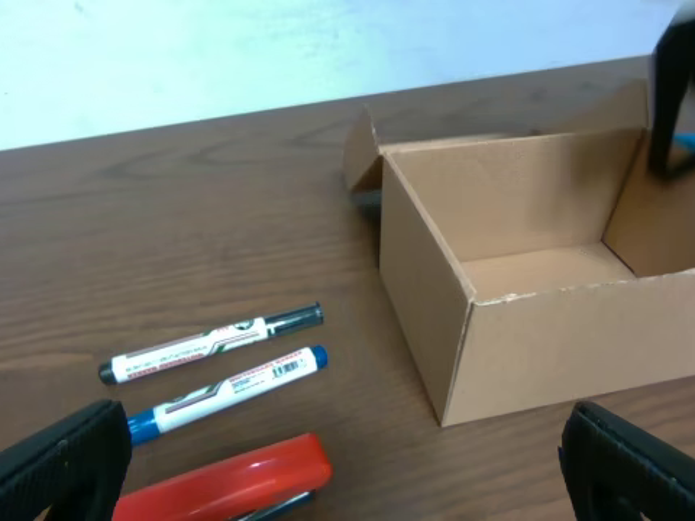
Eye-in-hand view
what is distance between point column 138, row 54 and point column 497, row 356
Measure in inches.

Around 19.5 inches, point to point.

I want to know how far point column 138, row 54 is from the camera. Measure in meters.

0.508 meters from the camera.

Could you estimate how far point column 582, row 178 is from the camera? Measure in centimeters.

About 34.6 centimeters from the camera.

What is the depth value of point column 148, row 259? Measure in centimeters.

Depth: 37.2 centimeters.

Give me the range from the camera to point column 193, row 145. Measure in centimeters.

Somewhere near 52.3 centimeters.

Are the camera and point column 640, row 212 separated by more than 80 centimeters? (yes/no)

No.

